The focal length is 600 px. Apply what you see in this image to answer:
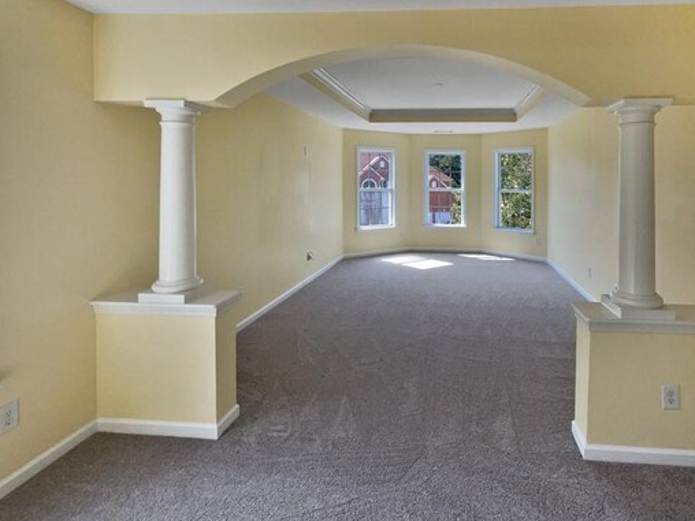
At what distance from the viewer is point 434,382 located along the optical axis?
4.21 meters

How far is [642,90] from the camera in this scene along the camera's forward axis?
9.99ft

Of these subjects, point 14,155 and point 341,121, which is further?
point 341,121

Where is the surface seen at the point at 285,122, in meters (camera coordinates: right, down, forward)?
(-0.73, -1.61, 6.93)

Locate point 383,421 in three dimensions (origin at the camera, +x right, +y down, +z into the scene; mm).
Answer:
(208, 939, 3509)

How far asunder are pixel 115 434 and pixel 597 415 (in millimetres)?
2556

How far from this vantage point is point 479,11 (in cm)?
306

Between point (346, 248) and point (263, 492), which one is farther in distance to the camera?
point (346, 248)

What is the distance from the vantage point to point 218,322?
10.6 ft

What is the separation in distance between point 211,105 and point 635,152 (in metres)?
2.27

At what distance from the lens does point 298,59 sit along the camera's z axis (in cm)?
312

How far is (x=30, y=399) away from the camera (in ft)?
9.07

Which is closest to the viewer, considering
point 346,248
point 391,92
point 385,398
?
point 385,398

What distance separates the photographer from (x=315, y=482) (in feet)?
9.07

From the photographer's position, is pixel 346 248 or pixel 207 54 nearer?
pixel 207 54

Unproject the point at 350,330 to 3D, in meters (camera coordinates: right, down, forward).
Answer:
(0.03, 0.66, 5.69)

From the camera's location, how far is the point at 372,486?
2.75 metres

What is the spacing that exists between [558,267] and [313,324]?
5090 millimetres

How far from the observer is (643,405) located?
121 inches

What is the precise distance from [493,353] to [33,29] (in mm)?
3891

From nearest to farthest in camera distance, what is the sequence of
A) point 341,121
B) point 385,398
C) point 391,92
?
point 385,398 → point 391,92 → point 341,121

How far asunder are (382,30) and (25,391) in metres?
2.49

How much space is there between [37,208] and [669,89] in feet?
10.2
